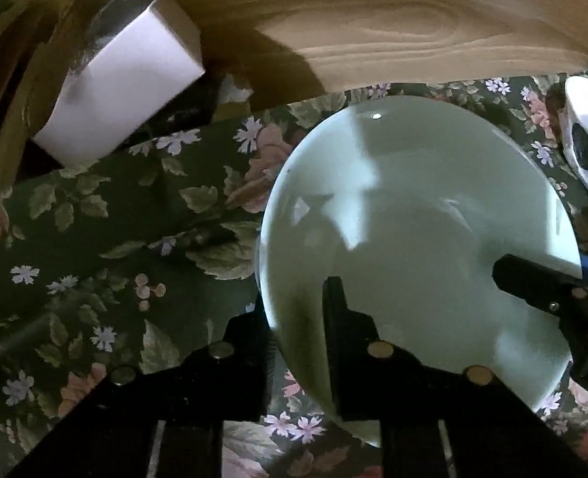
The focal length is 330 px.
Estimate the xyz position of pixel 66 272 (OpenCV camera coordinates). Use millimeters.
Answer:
(-84, 15, 98)

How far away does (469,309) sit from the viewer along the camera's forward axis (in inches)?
5.55

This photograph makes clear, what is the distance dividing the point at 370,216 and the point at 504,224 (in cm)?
7.2

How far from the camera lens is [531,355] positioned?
0.348ft

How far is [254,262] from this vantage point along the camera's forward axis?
6.02 inches

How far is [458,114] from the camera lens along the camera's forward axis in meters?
0.13

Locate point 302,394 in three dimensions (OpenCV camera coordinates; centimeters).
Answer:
(0.4, 6.9, 13.1)

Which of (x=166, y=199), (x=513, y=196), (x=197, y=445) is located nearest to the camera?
(x=197, y=445)

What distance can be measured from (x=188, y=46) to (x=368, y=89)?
11.9cm

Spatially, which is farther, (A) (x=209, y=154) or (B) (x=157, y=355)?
(B) (x=157, y=355)

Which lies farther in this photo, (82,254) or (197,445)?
(82,254)

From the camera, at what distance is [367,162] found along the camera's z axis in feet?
0.47

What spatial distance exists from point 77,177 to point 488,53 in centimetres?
28.6

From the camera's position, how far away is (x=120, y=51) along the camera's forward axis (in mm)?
81

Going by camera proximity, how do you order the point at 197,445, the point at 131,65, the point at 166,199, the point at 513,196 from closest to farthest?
the point at 197,445 → the point at 131,65 → the point at 166,199 → the point at 513,196

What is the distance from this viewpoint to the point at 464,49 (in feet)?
0.63

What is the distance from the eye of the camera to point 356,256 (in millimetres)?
148

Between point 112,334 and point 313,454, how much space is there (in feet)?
0.36

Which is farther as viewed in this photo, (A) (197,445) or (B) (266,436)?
(B) (266,436)

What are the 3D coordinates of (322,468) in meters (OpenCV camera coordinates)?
(0.012, 0.104, 0.118)

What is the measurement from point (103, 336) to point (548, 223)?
22.6 centimetres

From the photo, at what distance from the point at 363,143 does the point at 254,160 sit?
0.05 m

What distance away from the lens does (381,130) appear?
5.33 inches
